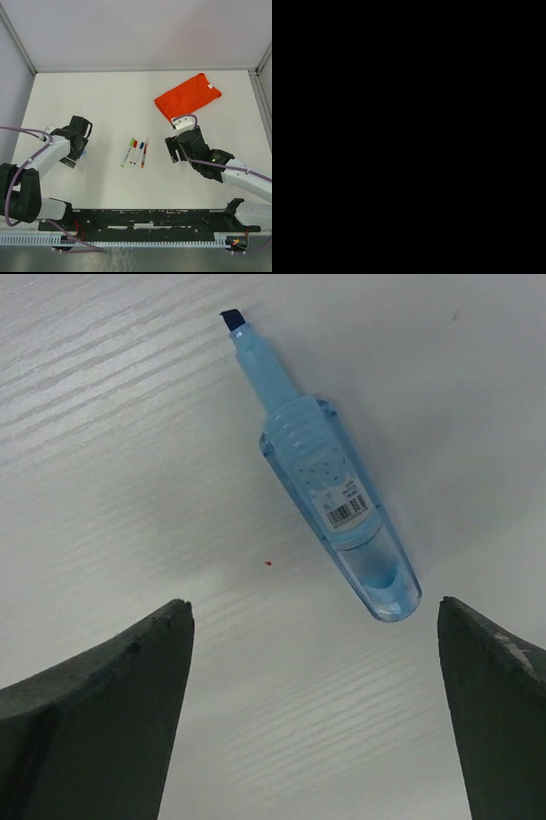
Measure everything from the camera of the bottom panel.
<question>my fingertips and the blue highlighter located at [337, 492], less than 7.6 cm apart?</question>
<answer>Yes.</answer>
